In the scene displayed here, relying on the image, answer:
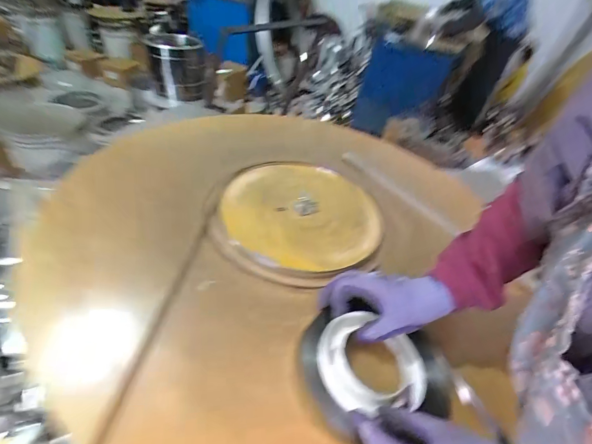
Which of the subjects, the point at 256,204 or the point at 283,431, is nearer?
the point at 283,431

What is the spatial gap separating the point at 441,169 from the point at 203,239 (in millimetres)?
1441

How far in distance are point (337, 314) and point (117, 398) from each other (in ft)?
0.85

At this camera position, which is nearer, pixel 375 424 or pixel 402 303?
pixel 375 424

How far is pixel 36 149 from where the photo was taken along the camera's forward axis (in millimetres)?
1359

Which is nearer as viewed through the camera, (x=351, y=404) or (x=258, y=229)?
(x=351, y=404)

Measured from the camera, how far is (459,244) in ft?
1.28

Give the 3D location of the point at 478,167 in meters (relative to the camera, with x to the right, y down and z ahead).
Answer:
(0.998, -0.296, 1.686)

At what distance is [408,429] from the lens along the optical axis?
0.28 m

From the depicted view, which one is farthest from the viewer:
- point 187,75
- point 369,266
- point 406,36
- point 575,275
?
point 406,36

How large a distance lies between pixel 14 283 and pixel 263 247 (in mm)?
363

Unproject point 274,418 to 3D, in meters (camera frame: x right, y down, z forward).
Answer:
(-0.023, 0.207, 0.326)

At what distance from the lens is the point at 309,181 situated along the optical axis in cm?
62.7

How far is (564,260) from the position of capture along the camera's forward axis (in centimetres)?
21.4

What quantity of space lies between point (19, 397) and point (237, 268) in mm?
277

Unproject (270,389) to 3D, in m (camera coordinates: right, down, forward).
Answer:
(-0.029, 0.188, 0.347)

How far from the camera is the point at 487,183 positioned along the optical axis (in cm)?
172.6

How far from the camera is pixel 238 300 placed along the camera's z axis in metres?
0.42

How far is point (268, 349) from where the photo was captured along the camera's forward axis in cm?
37.6

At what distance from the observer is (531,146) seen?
1.75m

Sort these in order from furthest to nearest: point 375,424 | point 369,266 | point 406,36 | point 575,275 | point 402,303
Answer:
point 406,36
point 369,266
point 402,303
point 375,424
point 575,275

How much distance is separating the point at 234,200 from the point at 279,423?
34.9 centimetres

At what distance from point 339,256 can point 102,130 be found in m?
1.86
